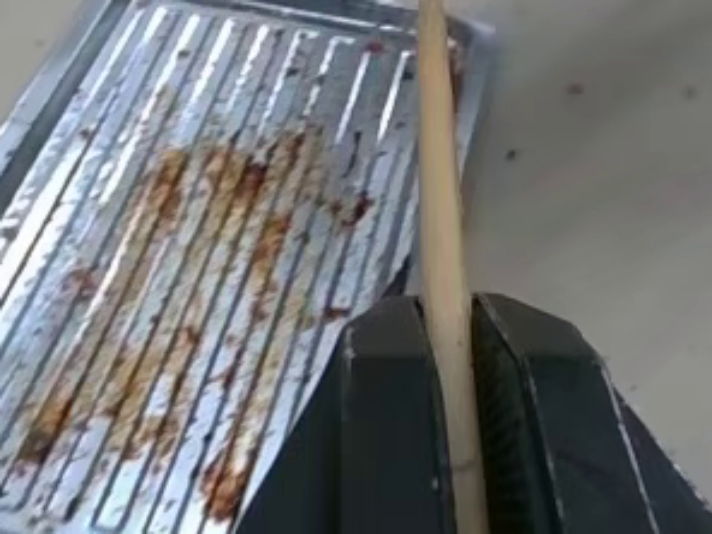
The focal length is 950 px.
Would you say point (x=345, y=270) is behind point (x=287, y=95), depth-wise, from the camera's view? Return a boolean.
false
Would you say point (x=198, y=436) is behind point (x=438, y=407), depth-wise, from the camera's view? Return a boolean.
true
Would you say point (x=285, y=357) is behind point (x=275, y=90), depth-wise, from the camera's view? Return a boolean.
false
